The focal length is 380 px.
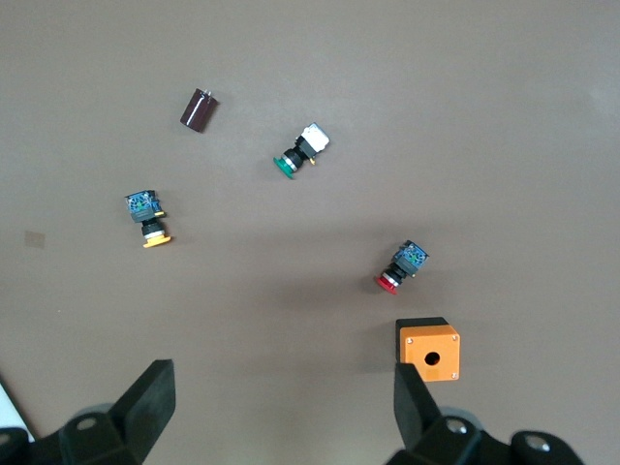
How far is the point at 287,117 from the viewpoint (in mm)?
528

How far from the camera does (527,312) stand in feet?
1.904

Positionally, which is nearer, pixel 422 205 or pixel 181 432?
pixel 422 205

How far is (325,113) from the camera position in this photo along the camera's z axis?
0.527 metres

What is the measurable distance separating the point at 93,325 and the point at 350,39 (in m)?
0.576

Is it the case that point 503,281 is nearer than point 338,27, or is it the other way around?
point 338,27

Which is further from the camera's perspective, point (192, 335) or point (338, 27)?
point (192, 335)

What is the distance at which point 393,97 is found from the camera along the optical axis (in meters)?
0.523

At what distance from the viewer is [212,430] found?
2.027ft

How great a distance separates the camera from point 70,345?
590 mm

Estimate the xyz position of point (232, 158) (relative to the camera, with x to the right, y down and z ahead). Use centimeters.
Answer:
(-11.4, -10.9, 53.9)

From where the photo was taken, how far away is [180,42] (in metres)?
0.510

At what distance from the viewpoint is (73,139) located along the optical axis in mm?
533

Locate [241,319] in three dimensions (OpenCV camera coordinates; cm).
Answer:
(-11.0, 13.2, 58.3)

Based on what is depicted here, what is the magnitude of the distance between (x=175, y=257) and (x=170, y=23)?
1.073 ft

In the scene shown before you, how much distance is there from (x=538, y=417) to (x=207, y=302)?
56.9 cm

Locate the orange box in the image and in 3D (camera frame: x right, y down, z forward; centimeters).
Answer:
(427,350), at (16.2, 16.4, 52.7)

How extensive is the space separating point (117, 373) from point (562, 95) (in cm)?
79.1
